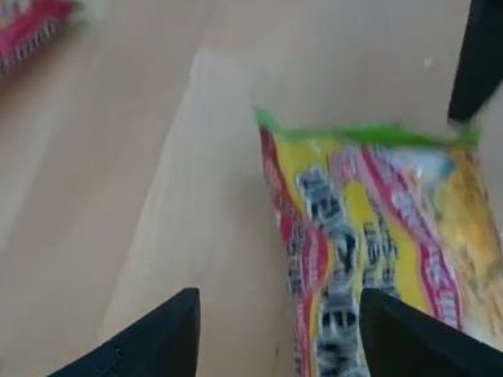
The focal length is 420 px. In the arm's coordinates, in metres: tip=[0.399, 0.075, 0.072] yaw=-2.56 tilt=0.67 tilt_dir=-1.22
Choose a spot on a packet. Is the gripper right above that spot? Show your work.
Packet: pixel (384, 215)
Spot straight below the gripper: (231, 328)
Gap right in the image ~ 0.054 m
Gap up in the image ~ 0.041 m
Image right, in the arm's axes = (cos(yaw), sin(yaw)) = (cos(-2.56), sin(-2.56)) = (-0.836, -0.549)
Image up, in the arm's axes = (-sin(yaw), cos(yaw)) = (0.549, -0.836)
Move = gap right * image right + gap up * image up = 0.054 * (-0.836, -0.549) + 0.041 * (0.549, -0.836) = (-0.023, -0.064) m
New position = tip + move = (0.399, 0.075) + (-0.023, -0.064) = (0.376, 0.011) m
Length of the move = sqrt((-0.023)**2 + (-0.064)**2) = 0.068 m
Lined up (within 0.02 m)? 0.068 >= 0.02, so no
